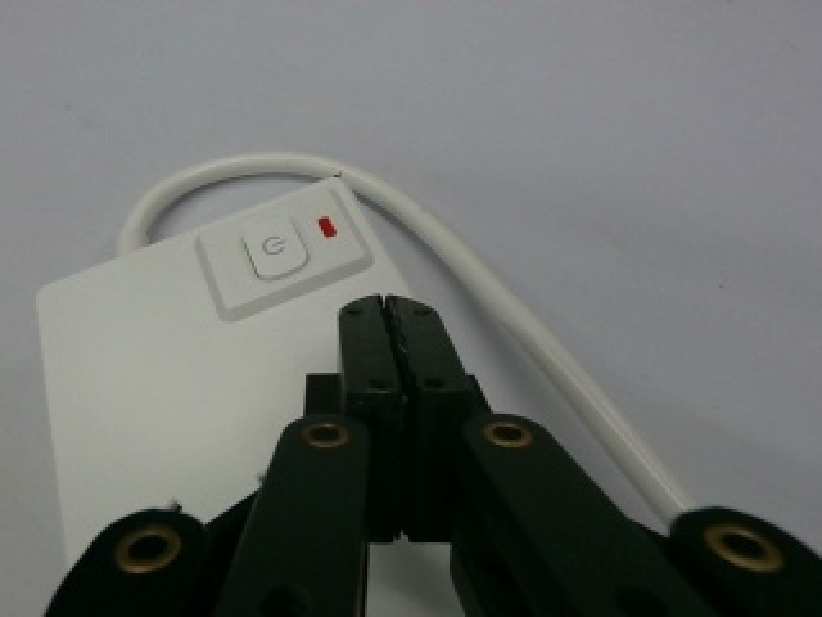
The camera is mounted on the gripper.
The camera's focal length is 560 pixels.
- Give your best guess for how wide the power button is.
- 0.013 m
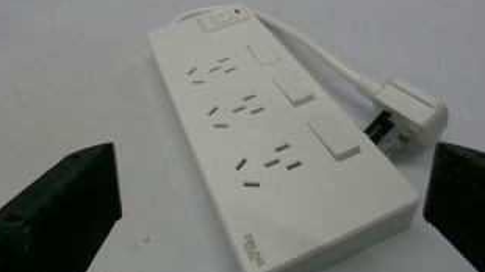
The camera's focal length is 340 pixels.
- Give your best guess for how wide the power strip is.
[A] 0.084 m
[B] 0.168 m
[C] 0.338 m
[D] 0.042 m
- A
